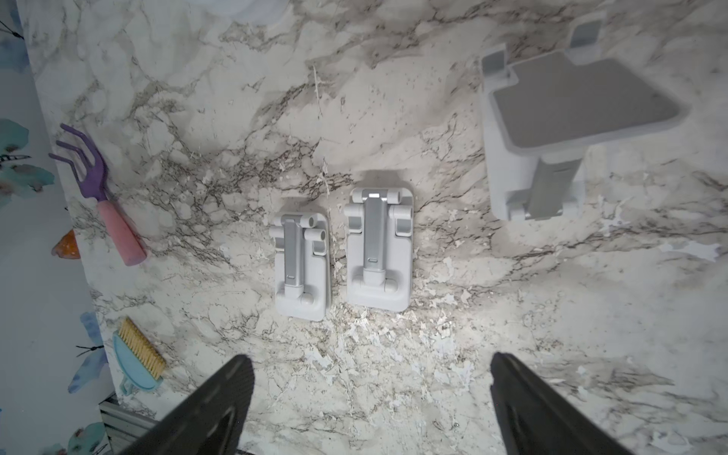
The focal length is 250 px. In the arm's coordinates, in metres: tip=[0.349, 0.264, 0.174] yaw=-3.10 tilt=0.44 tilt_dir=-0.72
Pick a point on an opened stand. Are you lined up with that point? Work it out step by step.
Opened stand: at (583, 99)
Where the gripper would land: (422, 253)
Gap right in the picture ≈ 0.084 m
Gap up in the picture ≈ 0.104 m
Picture right, in the arm's axes = (cos(yaw), sin(yaw)) = (cos(-3.10), sin(-3.10)) = (-0.999, -0.042)
Picture up, in the arm's axes = (-sin(yaw), cos(yaw)) = (0.042, -0.999)
Move = gap right × picture right + gap up × picture up = 0.084 × (-0.999, -0.042) + 0.104 × (0.042, -0.999) = (-0.080, -0.107) m
New position = tip + move = (0.349, 0.264) + (-0.080, -0.107) = (0.269, 0.157) m
Distance to move = √((-0.080)² + (-0.107)²) = 0.134 m
Lined up (within 0.02 m)? 0.134 ≥ 0.02, so no
